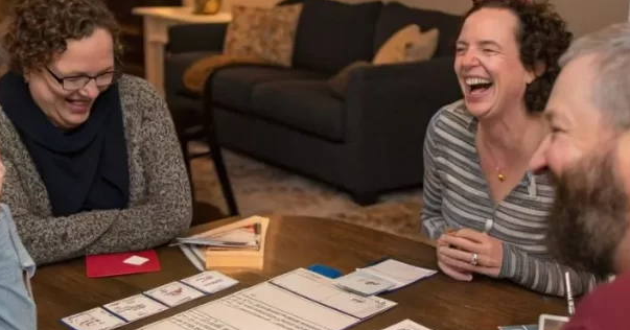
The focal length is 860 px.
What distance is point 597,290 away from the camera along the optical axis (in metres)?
0.93

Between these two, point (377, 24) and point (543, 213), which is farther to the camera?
point (377, 24)

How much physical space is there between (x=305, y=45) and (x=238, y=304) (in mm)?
4123

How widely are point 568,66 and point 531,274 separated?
2.17 ft

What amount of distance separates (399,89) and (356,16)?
1.15 metres

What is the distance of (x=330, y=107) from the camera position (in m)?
4.39

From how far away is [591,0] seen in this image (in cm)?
443

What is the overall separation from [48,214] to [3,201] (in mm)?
154

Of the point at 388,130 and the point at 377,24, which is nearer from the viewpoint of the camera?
the point at 388,130

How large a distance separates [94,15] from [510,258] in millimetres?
1046

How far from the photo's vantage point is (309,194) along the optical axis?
449 cm

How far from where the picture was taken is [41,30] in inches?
73.7

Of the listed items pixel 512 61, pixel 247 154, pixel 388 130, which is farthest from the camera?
pixel 247 154

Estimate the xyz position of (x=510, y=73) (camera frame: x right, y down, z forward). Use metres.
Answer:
(0.45, -0.21, 2.03)

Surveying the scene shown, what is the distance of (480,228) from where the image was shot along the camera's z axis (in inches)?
80.5

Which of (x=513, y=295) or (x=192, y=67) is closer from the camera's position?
(x=513, y=295)

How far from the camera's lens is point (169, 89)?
5.82 metres

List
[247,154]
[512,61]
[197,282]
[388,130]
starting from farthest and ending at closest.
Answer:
1. [247,154]
2. [388,130]
3. [512,61]
4. [197,282]

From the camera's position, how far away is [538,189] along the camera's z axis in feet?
6.32

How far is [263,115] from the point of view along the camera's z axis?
4880mm

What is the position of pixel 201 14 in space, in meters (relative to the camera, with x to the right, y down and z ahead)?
(-0.86, -1.14, 6.51)

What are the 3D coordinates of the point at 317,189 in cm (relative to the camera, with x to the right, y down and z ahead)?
(1, 13, 459)

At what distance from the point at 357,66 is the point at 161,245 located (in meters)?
2.62
